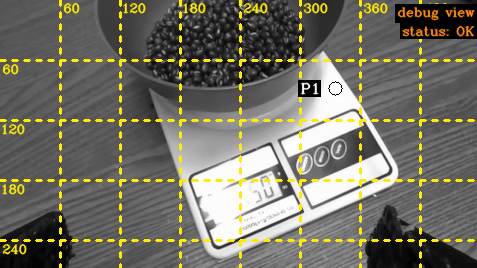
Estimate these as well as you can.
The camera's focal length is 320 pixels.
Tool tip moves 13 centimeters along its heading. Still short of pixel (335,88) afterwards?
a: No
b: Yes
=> b
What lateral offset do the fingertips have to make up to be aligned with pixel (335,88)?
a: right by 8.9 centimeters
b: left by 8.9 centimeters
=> a
